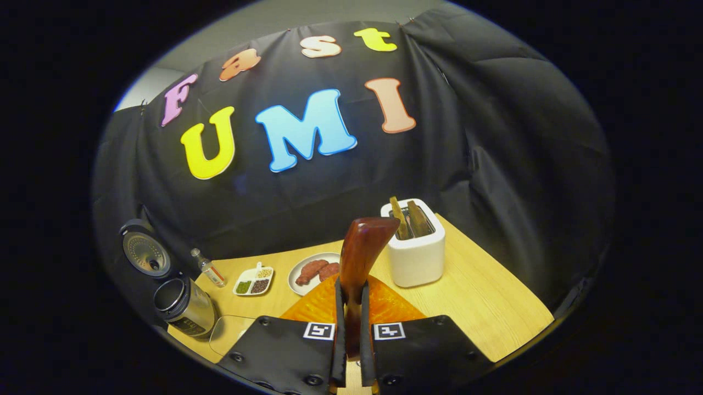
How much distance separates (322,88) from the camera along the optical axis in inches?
22.50

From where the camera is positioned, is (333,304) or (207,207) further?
(207,207)

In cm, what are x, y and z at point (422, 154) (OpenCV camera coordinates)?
(30.0, -22.9, 70.6)

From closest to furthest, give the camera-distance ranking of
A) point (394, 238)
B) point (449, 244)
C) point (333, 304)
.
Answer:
point (333, 304)
point (394, 238)
point (449, 244)

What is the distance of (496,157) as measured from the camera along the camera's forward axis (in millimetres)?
549

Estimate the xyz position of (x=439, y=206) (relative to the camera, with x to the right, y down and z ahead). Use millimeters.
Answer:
(405, 25, 760)

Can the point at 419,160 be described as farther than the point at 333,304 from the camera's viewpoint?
Yes

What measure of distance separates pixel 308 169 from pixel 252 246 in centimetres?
49.5

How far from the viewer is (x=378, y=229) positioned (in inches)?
3.79

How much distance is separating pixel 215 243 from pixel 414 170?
1054mm

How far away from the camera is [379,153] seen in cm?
67.7

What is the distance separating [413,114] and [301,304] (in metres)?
0.80

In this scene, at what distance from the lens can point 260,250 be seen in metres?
0.73

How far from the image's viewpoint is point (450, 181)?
71.9 cm

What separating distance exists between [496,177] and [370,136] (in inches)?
23.06

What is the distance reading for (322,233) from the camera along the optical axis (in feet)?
2.45

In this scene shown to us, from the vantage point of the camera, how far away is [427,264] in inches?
12.53

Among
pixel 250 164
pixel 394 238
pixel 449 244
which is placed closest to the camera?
pixel 394 238

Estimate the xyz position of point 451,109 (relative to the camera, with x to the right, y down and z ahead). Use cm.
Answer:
(44.2, -46.5, 60.1)

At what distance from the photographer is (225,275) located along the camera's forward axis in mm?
552

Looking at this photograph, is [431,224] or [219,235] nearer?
[431,224]

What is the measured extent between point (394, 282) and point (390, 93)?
781 millimetres

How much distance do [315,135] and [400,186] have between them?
422mm
